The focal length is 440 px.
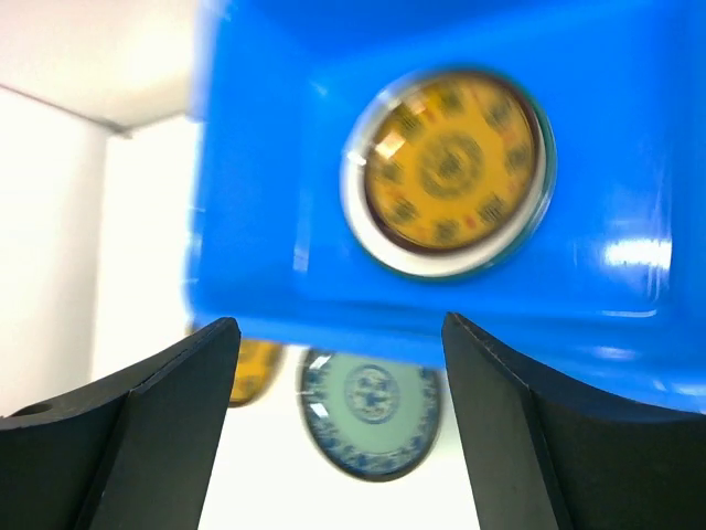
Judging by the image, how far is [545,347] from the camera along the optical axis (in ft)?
0.787

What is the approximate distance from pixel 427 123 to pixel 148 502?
0.351 m

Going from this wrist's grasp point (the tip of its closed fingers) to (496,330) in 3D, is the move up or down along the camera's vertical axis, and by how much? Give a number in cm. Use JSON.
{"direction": "down", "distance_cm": 2.2}

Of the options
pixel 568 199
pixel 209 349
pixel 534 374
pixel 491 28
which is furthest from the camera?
pixel 491 28

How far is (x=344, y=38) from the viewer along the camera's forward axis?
414 mm

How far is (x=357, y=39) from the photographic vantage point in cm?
41.4

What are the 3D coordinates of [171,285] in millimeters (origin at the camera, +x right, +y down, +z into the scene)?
(-248, 23, 588)

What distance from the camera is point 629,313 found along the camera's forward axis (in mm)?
299

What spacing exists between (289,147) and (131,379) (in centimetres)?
38.7

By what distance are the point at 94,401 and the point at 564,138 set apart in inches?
13.98

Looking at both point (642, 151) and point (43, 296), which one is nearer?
point (642, 151)

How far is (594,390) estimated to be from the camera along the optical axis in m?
0.081

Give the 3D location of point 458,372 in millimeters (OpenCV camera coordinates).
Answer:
(30, 30, 127)

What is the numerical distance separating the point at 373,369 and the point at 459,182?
184 millimetres

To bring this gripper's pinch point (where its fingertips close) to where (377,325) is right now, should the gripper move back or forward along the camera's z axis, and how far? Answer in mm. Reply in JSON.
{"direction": "forward", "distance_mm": 150}

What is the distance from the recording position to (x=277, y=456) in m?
0.460

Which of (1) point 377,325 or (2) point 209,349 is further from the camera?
(1) point 377,325

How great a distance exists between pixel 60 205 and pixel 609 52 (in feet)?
2.540

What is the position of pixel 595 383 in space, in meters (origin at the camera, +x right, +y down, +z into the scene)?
(0.114, 0.055, 0.205)

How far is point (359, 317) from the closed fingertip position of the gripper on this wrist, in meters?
0.193

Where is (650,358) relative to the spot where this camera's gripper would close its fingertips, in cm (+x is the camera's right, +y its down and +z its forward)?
(15.1, 2.5, 6.4)

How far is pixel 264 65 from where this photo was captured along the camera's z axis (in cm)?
41.4

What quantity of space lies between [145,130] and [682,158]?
67.4 centimetres

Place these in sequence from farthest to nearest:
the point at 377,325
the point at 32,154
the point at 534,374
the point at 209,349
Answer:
the point at 32,154 > the point at 377,325 > the point at 209,349 > the point at 534,374

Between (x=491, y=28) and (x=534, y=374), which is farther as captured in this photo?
(x=491, y=28)

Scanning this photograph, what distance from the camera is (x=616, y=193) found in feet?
1.029

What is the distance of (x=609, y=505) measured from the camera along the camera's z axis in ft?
0.185
